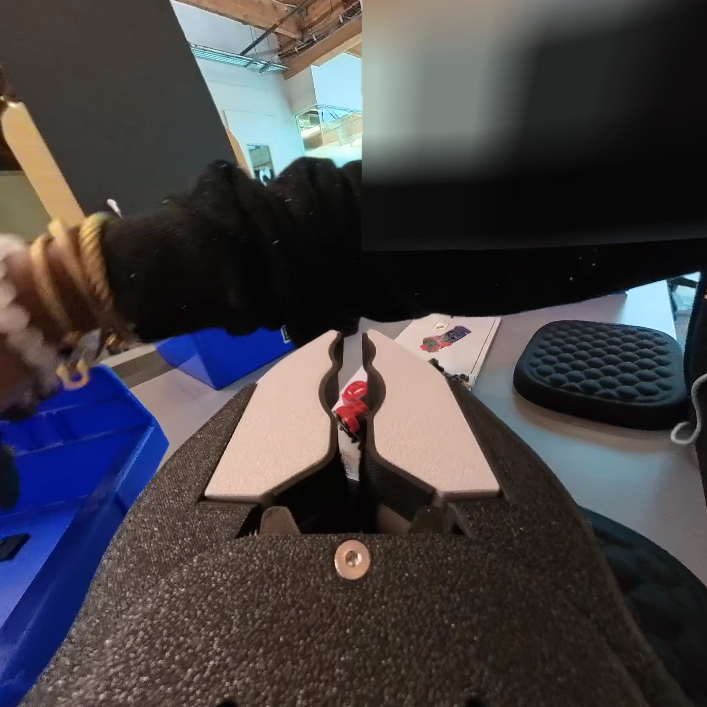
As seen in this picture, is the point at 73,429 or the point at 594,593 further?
the point at 73,429

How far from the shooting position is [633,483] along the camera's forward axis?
189mm

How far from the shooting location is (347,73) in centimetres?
467.1

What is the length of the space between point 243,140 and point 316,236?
5538 mm

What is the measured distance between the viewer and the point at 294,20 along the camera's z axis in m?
4.012

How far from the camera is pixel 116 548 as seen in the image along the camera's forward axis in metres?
0.055

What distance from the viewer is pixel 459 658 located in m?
0.040

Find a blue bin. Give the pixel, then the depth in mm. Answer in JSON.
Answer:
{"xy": [76, 440], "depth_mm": 215}

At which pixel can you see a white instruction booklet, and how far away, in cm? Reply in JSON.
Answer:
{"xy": [455, 340], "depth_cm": 40.6}

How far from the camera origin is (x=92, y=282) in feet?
0.406

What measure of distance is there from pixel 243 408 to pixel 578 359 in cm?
31.8

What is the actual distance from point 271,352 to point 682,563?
0.411 metres

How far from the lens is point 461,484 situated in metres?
0.065

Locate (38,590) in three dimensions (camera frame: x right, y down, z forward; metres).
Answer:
(-0.135, 0.102, 0.127)

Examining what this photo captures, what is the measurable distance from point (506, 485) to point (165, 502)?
7.3 cm

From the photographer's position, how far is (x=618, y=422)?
230 mm

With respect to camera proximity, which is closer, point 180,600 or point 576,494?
point 180,600

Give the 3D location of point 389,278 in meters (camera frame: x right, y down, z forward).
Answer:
(0.023, -0.049, 0.193)
